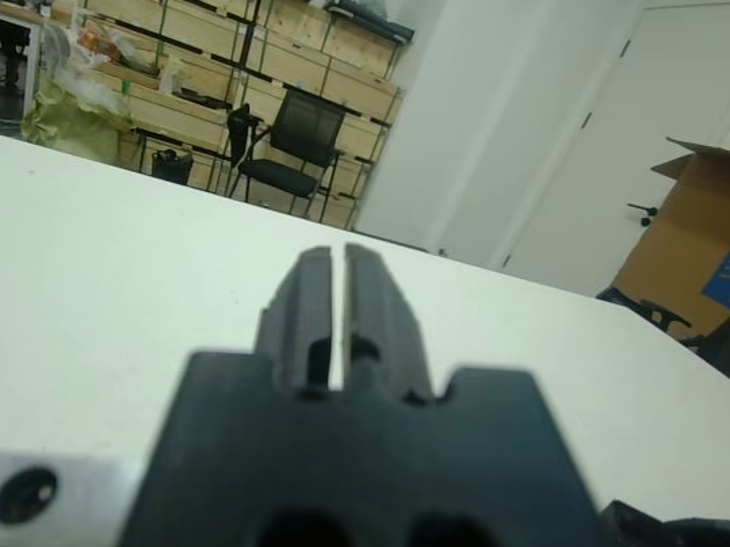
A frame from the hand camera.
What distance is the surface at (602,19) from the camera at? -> 2.73 m
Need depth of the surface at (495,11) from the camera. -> 2.64 m
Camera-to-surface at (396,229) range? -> 3.18 m
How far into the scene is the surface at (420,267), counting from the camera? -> 0.66 m
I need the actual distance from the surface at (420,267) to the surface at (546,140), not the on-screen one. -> 2.77 m
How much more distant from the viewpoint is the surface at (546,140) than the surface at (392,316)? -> 2.90 m
